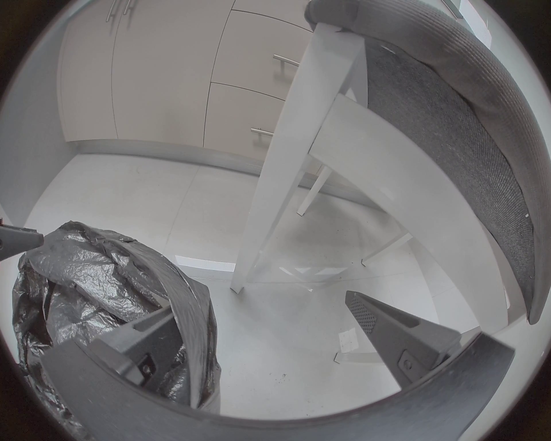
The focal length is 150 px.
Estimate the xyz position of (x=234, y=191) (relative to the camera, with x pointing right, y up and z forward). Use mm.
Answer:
(-155, 109, 543)

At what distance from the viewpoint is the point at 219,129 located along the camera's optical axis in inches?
16.72

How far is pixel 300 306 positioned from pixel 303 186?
0.536m

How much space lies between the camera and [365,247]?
0.605 meters

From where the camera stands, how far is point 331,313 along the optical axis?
1.228 ft

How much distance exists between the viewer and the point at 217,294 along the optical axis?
1.038ft

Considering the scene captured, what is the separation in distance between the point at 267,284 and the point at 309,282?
0.431 ft

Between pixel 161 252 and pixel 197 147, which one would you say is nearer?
pixel 161 252

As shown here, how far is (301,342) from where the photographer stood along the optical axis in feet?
0.993

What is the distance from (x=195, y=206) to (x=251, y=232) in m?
0.374

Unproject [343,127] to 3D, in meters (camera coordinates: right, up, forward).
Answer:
(0.035, 0.048, 0.065)

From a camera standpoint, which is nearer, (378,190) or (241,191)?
(378,190)

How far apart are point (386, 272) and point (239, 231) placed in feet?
2.130

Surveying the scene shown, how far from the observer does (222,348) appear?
24.6cm

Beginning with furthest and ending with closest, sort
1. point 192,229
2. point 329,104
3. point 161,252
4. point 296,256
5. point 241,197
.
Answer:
point 241,197 > point 296,256 > point 192,229 > point 161,252 > point 329,104

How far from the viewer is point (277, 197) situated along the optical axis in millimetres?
113

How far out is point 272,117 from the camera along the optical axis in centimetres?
40.9

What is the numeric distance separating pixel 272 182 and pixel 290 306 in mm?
357

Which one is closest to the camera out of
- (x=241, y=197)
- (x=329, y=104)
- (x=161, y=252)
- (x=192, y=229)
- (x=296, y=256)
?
(x=329, y=104)

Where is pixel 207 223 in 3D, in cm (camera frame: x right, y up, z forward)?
(-20.5, -0.8, 42.3)

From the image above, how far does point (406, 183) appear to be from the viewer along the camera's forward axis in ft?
0.203

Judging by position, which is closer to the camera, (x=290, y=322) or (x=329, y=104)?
(x=329, y=104)

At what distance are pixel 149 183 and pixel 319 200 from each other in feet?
2.363
